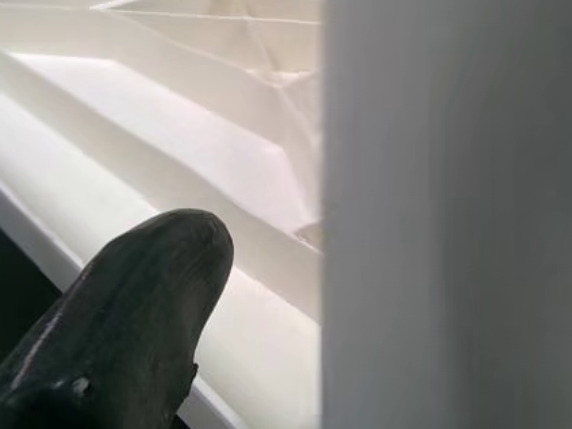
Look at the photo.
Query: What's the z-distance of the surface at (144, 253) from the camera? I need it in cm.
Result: 7.3 centimetres.
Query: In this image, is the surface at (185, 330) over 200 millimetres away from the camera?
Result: Nope.
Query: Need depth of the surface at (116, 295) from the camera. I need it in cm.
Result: 6.9 centimetres.
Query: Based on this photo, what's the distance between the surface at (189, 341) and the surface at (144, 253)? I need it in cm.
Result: 1.8 centimetres.
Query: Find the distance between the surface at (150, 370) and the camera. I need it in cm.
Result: 7.0 centimetres.
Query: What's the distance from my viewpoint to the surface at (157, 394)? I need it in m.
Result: 0.069 metres.
